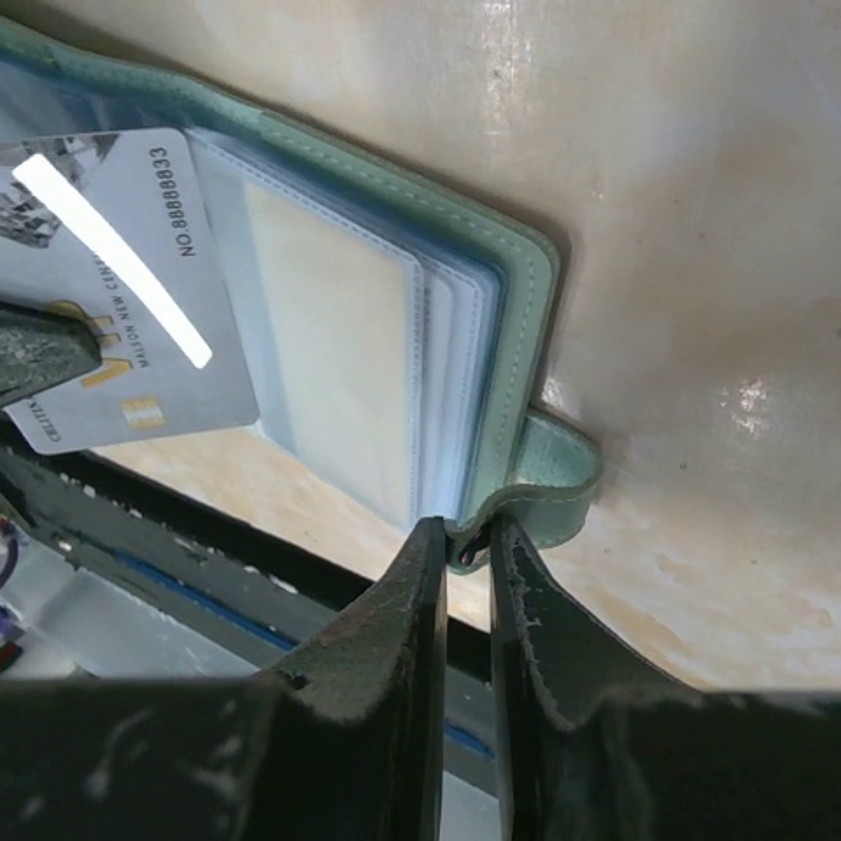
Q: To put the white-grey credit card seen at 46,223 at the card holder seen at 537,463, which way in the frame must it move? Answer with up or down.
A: Down.
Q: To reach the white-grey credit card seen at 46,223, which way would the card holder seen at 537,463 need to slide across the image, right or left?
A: Left.
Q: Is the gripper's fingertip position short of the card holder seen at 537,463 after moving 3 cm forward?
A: No.
